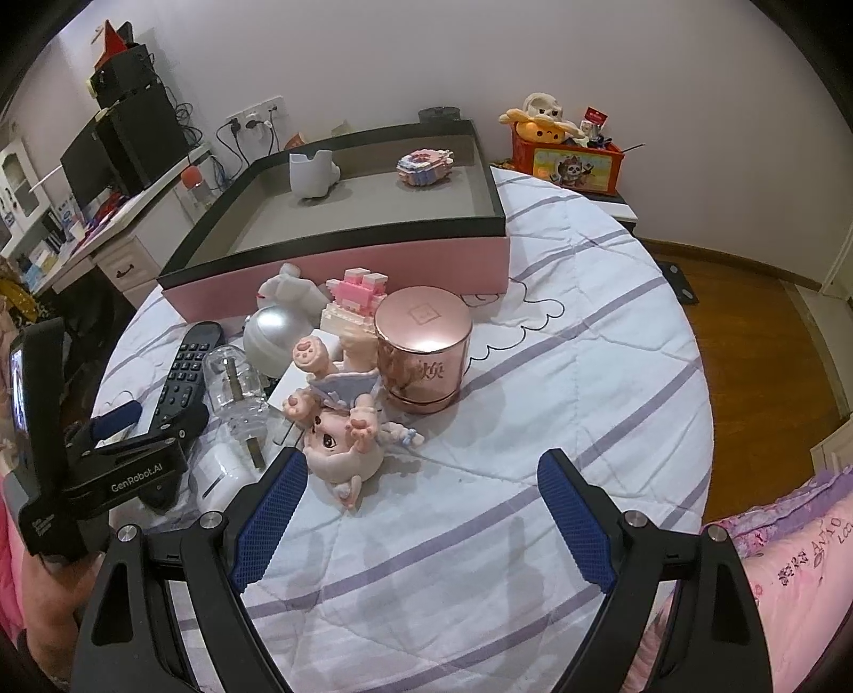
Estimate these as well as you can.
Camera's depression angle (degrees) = 53
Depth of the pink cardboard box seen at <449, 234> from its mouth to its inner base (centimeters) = 5.4
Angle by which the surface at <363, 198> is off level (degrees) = 1
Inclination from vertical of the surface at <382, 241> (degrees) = 15
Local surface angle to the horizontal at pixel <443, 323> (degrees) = 5
